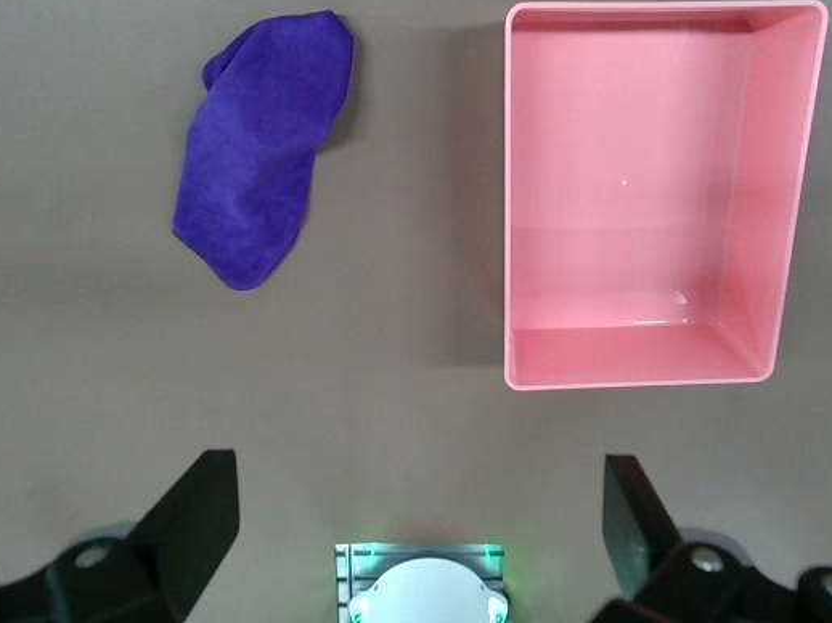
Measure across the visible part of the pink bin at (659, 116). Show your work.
Physical size ≈ 24.8 cm
Edge pixels: (506, 195), (799, 195)
Apparent size = 799 − 506 = 293 px
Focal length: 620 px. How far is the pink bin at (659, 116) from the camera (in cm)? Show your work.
Distance = focal length × physical size / apparent size = 620 × 24.8 / 293 = 52.5 cm
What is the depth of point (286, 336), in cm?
63.5
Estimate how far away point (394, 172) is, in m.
0.59
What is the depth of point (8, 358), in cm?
63.1
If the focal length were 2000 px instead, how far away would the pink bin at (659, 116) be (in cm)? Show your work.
Distance = focal length × physical size / apparent size = 2000 × 24.8 / 293 = 169.3 cm
